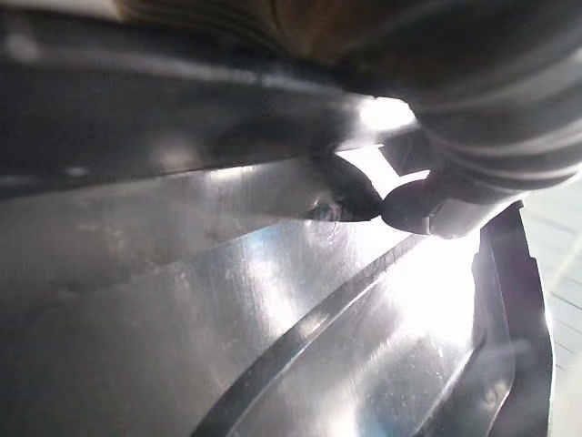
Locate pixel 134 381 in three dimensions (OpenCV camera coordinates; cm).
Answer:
(-4.7, 4.4, 8.0)

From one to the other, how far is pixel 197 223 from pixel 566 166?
0.096m

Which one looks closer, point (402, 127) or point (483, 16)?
point (483, 16)

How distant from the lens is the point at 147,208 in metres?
0.077

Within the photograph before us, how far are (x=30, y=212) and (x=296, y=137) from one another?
7.1 cm

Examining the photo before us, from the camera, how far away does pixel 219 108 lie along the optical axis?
0.063 m

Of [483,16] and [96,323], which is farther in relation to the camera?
[96,323]

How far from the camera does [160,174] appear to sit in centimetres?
7.6

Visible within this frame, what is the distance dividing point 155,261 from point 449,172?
95 millimetres

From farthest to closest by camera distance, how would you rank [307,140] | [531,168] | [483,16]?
[307,140] → [531,168] → [483,16]

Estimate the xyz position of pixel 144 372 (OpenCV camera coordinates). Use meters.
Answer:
(-0.045, 0.042, 0.081)

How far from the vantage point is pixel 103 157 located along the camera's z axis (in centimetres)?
6.2

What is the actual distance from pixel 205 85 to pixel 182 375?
3.38 inches

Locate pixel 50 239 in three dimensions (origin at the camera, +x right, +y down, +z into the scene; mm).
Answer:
(-59, 3, 66)

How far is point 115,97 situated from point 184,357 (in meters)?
0.077

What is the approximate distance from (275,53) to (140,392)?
10.0 cm

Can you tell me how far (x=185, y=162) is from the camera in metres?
0.076

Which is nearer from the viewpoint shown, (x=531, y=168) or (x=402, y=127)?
(x=531, y=168)

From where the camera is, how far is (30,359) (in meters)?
0.064

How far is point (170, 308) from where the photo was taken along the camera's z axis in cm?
8.4

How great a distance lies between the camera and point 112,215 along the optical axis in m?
0.072

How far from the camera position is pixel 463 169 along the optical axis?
8.2 cm

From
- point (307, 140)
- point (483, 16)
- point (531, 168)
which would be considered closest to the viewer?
point (483, 16)
